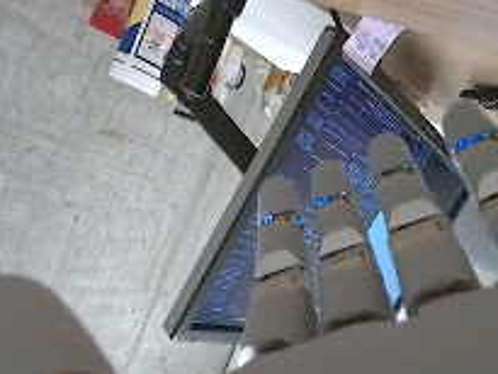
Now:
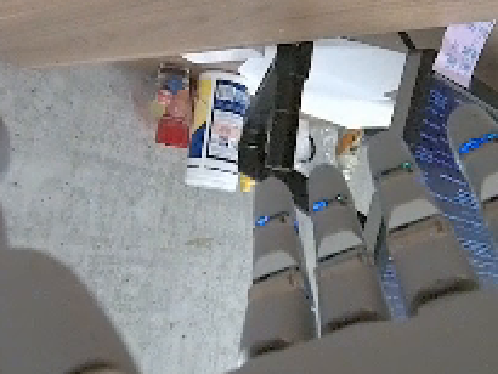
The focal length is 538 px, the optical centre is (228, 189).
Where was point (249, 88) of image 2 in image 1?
[190, 1]
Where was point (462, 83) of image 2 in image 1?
[365, 69]
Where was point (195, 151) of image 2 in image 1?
[125, 46]
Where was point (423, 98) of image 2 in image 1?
[328, 73]
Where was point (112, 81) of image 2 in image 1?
out of view
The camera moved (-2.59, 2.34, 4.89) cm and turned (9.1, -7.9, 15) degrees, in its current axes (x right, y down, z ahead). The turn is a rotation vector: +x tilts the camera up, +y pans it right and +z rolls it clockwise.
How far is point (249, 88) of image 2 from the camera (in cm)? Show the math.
In image 1: (190, 1)
Lens distortion: small, but non-square pixels can throw off triangulation
Depth ≈ 107.9 cm
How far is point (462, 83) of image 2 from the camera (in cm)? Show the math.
In image 1: (365, 69)
Lens distortion: small, but non-square pixels can throw off triangulation
Depth ≈ 56.0 cm
